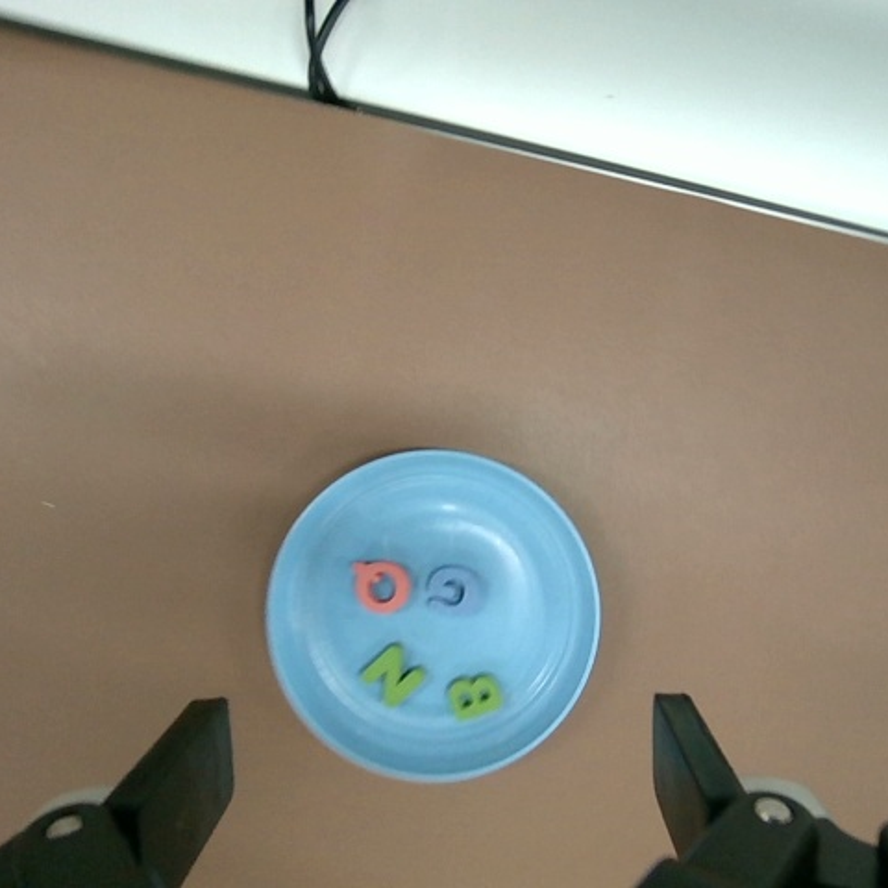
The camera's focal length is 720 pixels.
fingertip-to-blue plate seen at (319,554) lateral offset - left 9.0 cm
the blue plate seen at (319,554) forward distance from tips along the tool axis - 27.2 cm
